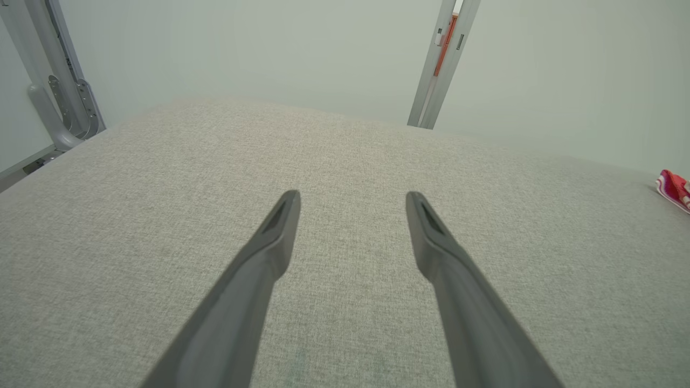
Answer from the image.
- the surface at [84, 127] camera distance: 0.81 metres
- the surface at [184, 138] depth (from camera): 0.32 metres
- 3D dist the surface at [442, 92] to the surface at [62, 50]: 1.08 metres
